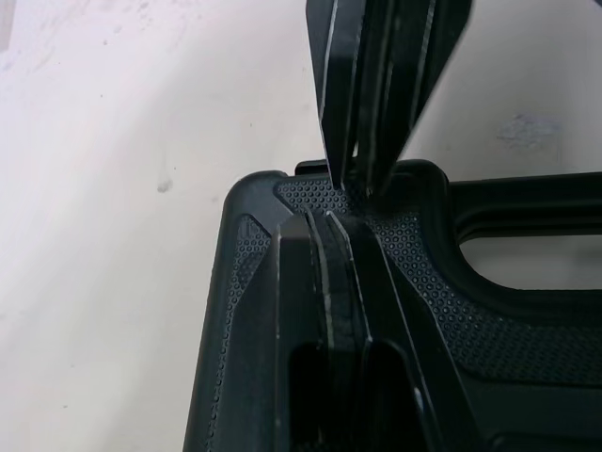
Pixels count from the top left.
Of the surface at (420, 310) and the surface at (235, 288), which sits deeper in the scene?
surface at (235, 288)
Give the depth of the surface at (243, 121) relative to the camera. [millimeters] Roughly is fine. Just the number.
205
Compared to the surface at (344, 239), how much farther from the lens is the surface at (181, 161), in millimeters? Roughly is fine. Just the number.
127
